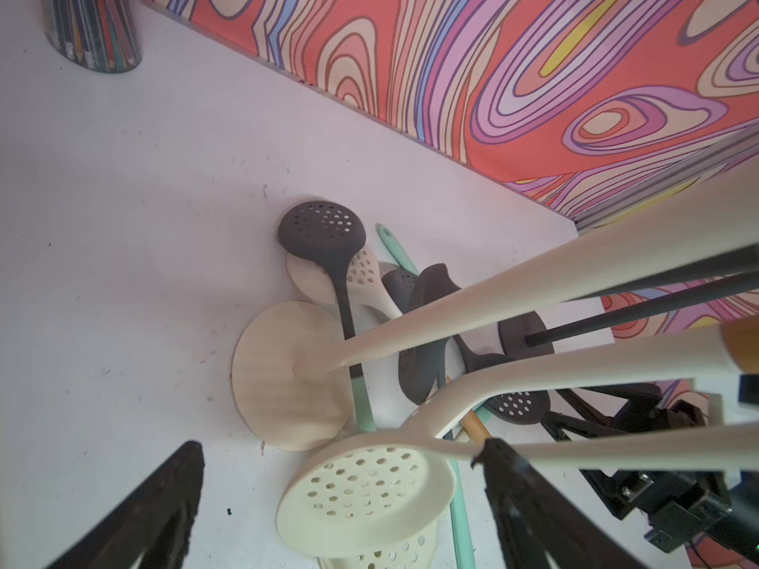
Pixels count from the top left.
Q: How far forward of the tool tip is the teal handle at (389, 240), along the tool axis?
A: Around 14.5 in forward.
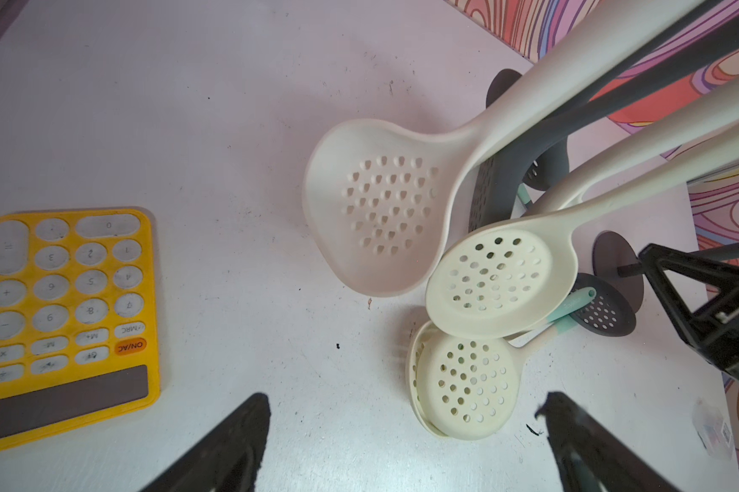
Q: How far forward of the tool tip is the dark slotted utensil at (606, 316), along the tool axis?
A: Around 10.2 in forward.
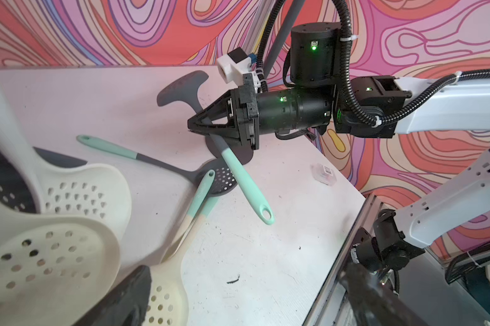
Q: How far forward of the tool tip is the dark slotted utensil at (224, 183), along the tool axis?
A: Around 12.4 in forward.
